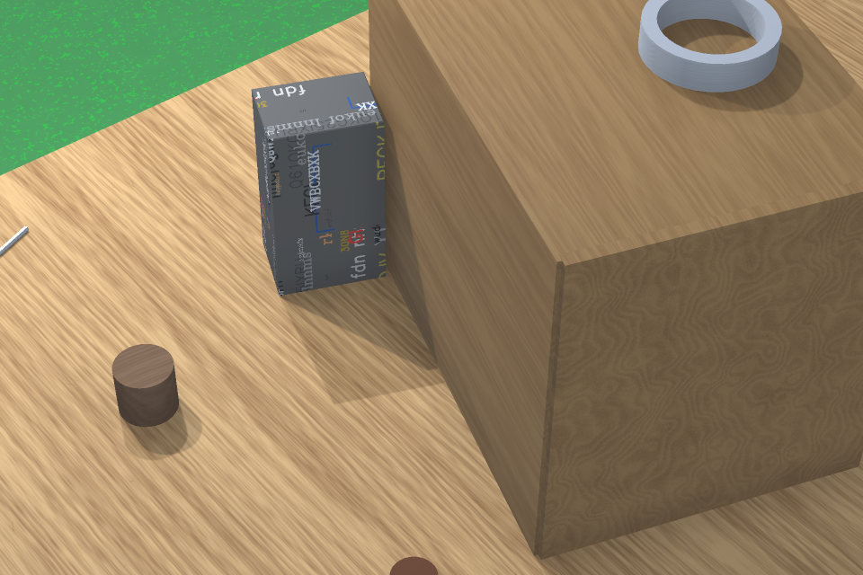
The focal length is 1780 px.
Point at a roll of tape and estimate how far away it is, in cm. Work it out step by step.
Pixel: (710, 66)
Opposite edges: (638, 46), (778, 46)
Size in the image = 778 - 638 = 140 px
Real size ≈ 9.6 cm
Distance from the camera = focal length × real size / size in the image = 1780 × 9.6 / 140 = 122.1 cm
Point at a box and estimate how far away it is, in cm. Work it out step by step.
Pixel: (321, 181)
Opposite edges: (315, 79), (331, 286)
Size in the image = √((331 - 315)² + (286 - 79)²) = 208 px
Real size ≈ 18.0 cm
Distance from the camera = focal length × real size / size in the image = 1780 × 18.0 / 208 = 154.0 cm
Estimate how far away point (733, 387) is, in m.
1.24
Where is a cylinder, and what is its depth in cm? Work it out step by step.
Pixel: (146, 384)
Opposite edges: (140, 344), (151, 426)
Size in the image = √((151 - 140)² + (426 - 344)²) = 83 px
Real size ≈ 6.4 cm
Distance from the camera = focal length × real size / size in the image = 1780 × 6.4 / 83 = 137.3 cm
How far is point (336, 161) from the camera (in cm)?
141.3
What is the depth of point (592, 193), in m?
1.15
